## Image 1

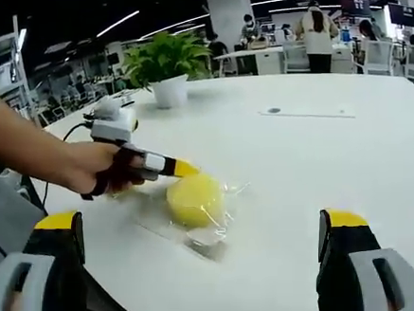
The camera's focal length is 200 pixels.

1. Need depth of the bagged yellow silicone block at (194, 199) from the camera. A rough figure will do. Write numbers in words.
Two hundred seventy millimetres.
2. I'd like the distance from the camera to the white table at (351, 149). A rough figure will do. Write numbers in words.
Three hundred twenty-eight millimetres.
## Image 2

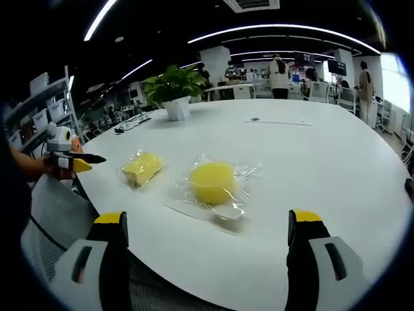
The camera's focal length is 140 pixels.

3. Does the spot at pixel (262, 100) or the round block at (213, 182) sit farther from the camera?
The spot at pixel (262, 100).
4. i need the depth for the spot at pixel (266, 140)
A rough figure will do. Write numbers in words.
Three hundred eighty-three millimetres.
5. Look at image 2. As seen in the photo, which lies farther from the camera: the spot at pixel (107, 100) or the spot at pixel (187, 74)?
The spot at pixel (107, 100).
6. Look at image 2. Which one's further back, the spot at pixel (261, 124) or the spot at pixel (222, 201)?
The spot at pixel (261, 124).
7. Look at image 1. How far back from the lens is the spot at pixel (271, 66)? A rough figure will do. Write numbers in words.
Two thousand seven hundred eighty millimetres.
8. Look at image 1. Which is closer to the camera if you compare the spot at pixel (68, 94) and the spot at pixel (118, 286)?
The spot at pixel (118, 286).
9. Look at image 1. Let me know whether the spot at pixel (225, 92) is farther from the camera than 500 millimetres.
Yes.
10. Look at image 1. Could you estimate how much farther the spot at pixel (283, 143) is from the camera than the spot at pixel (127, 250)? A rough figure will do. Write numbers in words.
One hundred sixty millimetres.
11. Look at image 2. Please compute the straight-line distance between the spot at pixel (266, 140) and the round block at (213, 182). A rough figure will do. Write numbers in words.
Two hundred fifty millimetres.
